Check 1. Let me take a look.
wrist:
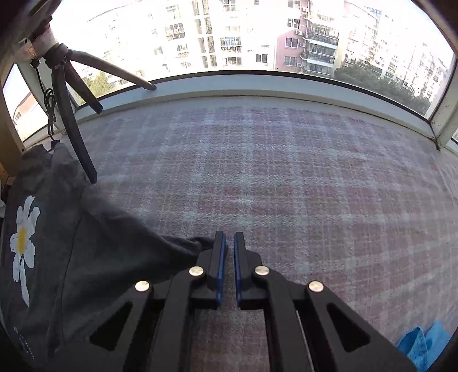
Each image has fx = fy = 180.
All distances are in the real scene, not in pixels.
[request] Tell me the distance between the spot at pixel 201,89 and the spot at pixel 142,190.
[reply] Around 17.0 cm.
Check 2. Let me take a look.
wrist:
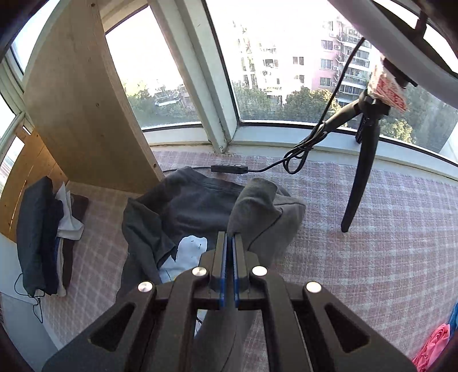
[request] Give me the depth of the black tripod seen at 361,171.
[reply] Roughly 15.9 cm.
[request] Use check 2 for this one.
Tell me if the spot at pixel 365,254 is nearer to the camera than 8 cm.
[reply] No
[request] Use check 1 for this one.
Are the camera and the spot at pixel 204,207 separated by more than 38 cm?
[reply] No
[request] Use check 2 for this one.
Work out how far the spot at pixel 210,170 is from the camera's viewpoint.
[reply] The spot at pixel 210,170 sits about 32.0 cm away.
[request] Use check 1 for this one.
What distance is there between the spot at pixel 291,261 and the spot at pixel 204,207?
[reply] That's roughly 8.5 cm.
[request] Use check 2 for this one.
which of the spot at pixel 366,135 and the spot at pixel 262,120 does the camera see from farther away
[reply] The spot at pixel 262,120 is further away.
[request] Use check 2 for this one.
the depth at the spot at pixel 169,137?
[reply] Roughly 36.9 cm.
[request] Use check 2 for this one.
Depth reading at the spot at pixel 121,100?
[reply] About 17.3 cm from the camera.
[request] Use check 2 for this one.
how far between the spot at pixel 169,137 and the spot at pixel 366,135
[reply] Just about 36.9 cm.
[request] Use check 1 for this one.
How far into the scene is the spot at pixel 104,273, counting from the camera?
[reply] Estimated at 11.6 cm.
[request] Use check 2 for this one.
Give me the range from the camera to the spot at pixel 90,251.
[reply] Depth: 28.8 cm.
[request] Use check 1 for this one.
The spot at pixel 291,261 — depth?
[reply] Looks like 12.3 cm.
